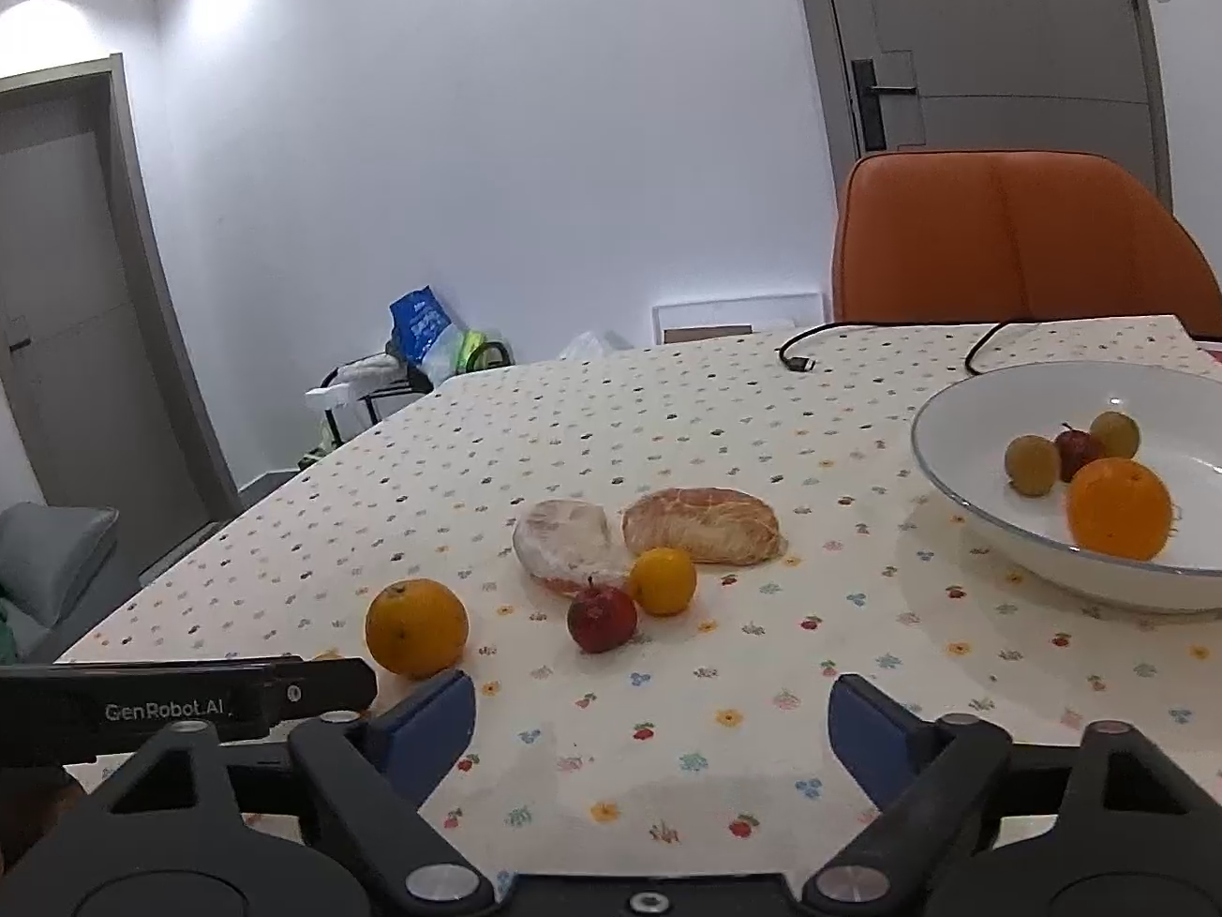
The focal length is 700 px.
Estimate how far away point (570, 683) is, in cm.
23.7
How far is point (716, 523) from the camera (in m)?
0.291
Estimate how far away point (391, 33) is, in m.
1.640
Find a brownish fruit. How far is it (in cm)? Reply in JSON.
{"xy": [1033, 464], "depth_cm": 26.8}
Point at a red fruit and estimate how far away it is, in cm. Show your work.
Location: (601, 616)
Edge pixels: (567, 618), (637, 618)
Apparent span = 637 - 567 = 70 px
True span: about 2.5 cm
Distance = focal length * true span / apparent span = 700 * 2.5 / 70 = 25.0 cm
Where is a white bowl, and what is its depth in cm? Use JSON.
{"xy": [1210, 426], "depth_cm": 26.5}
